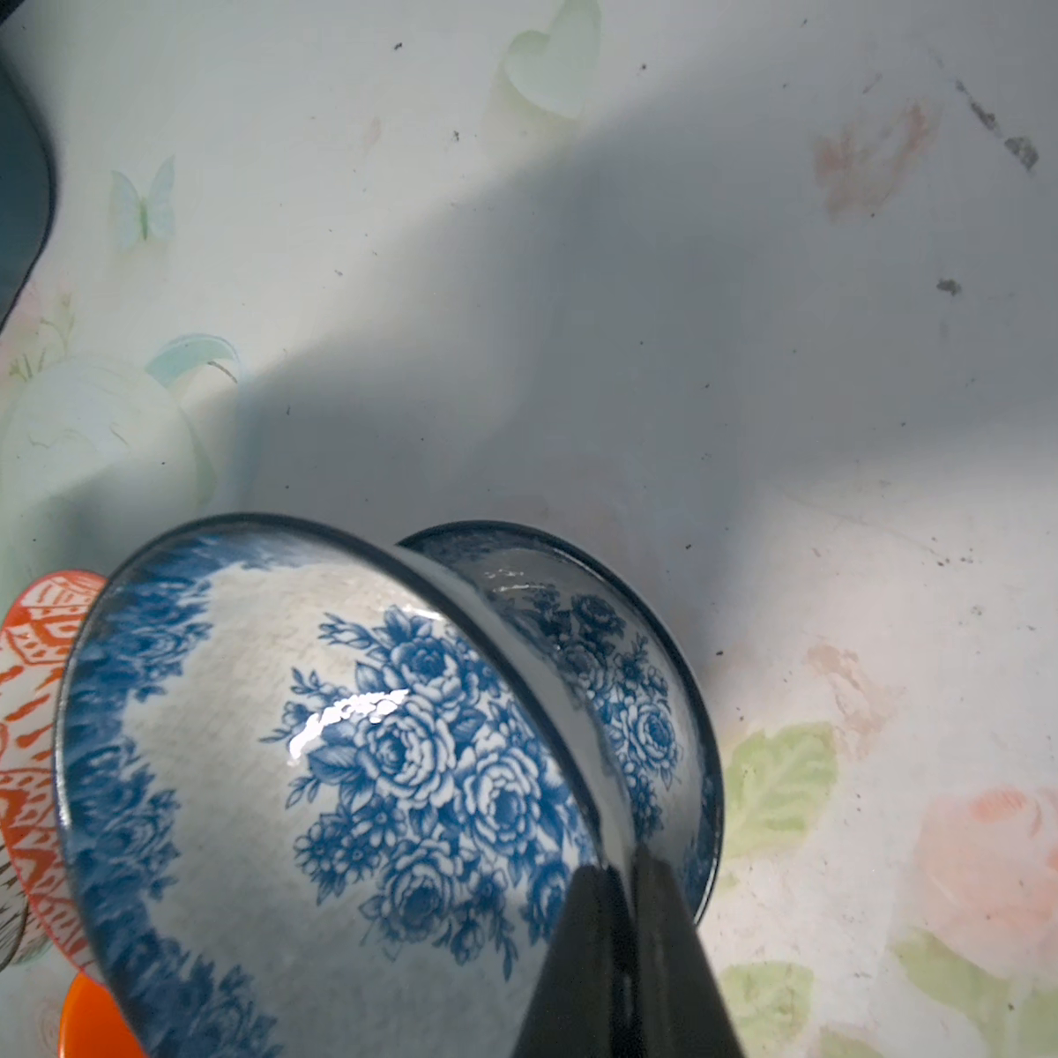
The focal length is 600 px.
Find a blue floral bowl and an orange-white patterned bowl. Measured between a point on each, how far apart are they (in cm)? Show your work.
Blue floral bowl: pixel (344, 780), depth: about 14.2 cm
Orange-white patterned bowl: pixel (32, 648), depth: about 19.3 cm
Difference in the image plane: about 12.7 cm
Depth difference = 19.3 - 14.2 = 5.1 cm
Straight-line distance = sqrt(difference in the image plane^2 + depth difference^2) = sqrt(12.7^2 + 5.1^2) = 13.7 cm
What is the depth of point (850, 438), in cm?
16.8
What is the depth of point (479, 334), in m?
0.208
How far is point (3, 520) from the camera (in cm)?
31.7
